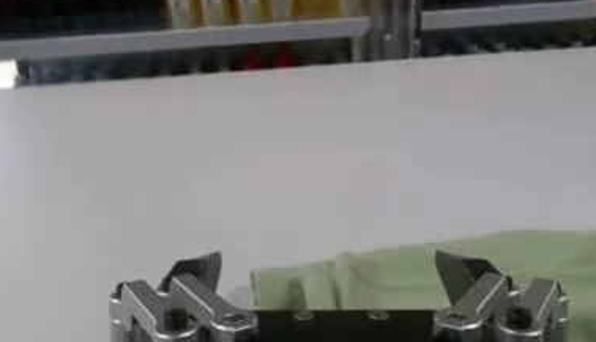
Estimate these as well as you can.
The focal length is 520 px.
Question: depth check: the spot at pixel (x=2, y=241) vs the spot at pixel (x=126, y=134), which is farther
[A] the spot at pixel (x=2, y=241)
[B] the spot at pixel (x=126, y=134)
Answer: [B]

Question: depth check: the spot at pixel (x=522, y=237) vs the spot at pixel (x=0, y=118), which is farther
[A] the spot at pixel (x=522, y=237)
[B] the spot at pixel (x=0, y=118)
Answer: [B]

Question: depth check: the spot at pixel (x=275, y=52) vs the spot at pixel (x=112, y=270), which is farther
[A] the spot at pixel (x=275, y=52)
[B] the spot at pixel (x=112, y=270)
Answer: [A]

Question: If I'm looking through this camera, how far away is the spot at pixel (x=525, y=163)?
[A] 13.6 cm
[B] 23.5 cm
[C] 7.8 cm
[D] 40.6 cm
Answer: [D]

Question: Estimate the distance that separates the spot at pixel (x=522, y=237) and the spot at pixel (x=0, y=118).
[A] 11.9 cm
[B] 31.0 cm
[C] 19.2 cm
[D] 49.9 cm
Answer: [D]

